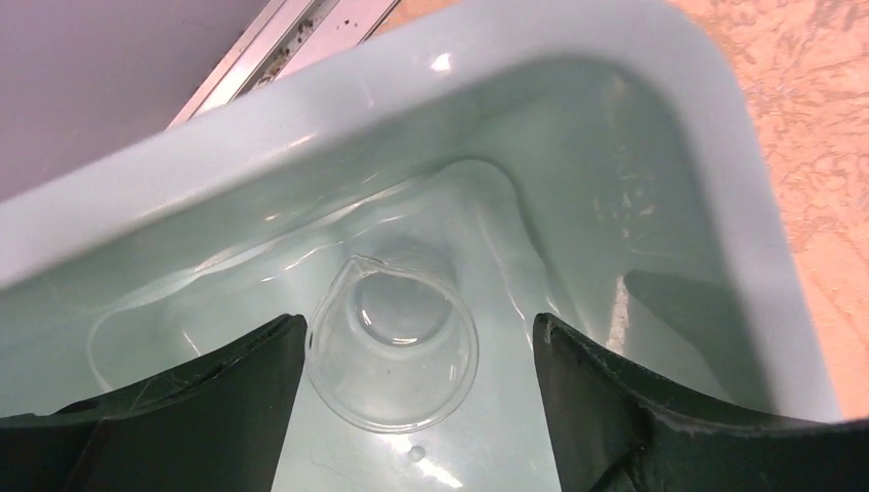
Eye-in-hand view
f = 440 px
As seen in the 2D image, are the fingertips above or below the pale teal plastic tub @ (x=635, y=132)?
below
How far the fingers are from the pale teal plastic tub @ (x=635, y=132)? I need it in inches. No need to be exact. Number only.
4
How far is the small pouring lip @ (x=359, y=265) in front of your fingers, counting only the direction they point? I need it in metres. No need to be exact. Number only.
0.05
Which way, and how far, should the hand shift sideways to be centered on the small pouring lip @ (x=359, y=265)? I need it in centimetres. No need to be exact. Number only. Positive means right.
-3
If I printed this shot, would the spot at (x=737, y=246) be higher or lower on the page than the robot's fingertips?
higher
